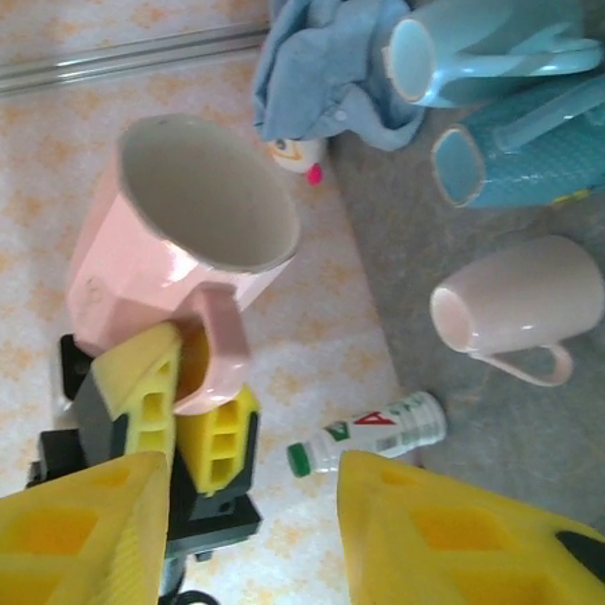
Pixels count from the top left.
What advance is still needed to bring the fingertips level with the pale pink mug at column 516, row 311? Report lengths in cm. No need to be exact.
25 centimeters.
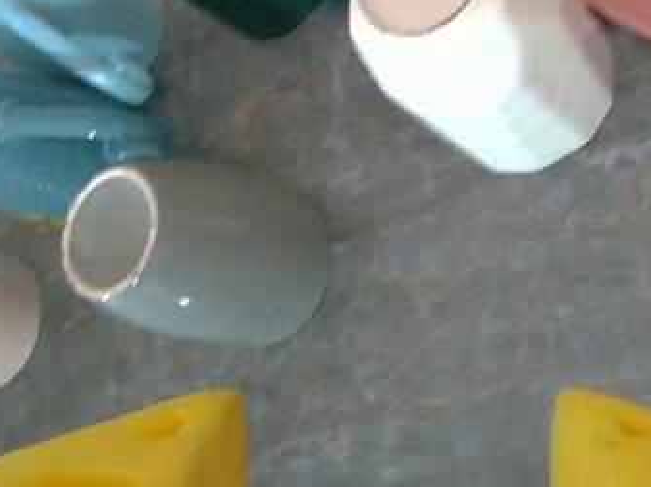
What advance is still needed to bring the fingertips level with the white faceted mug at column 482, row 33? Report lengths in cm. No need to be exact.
16 centimeters.
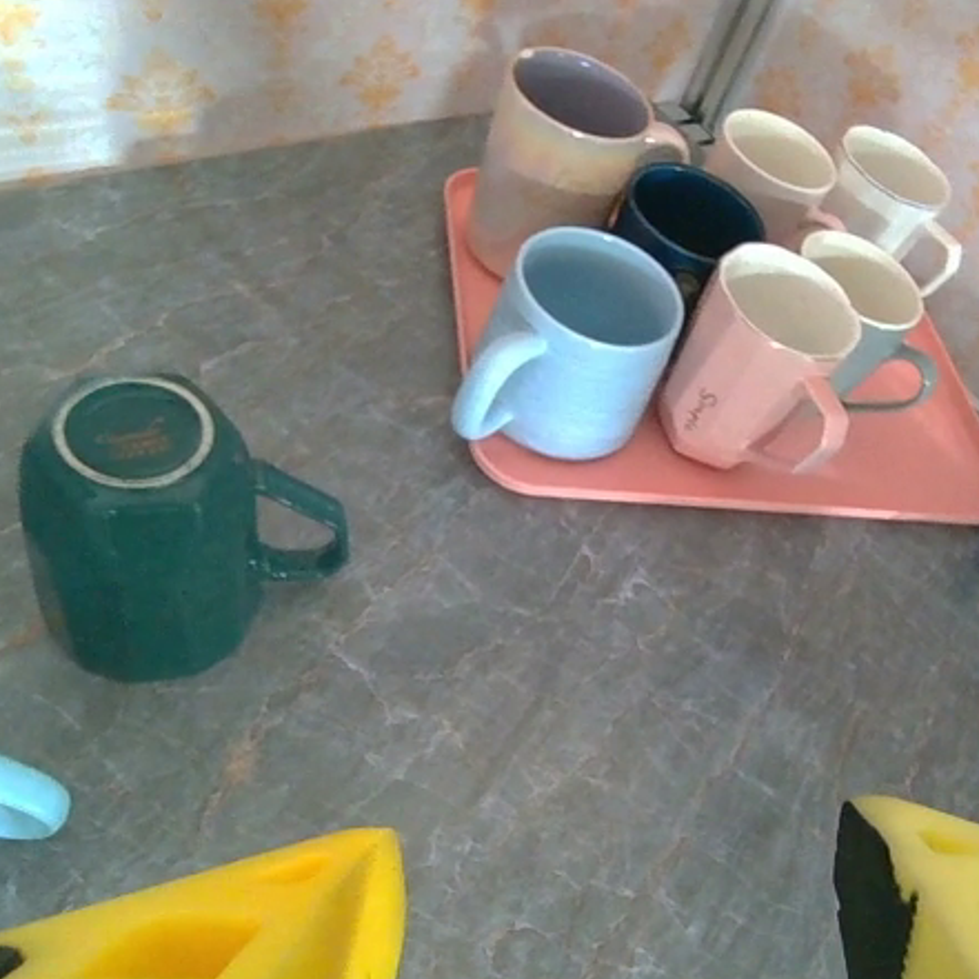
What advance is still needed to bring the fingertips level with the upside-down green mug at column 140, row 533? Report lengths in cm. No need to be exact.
18 centimeters.
